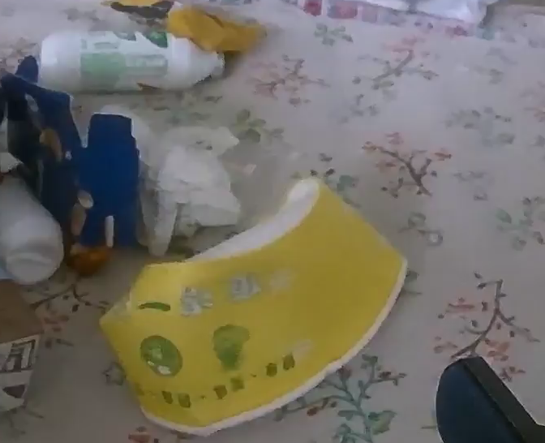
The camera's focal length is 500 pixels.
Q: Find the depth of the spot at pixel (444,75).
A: 42.4 centimeters.
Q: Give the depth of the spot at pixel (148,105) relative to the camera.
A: 37.0 centimeters.
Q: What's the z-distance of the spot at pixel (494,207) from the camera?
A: 33.0 centimeters.
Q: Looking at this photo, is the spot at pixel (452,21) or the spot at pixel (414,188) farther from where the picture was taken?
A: The spot at pixel (452,21).
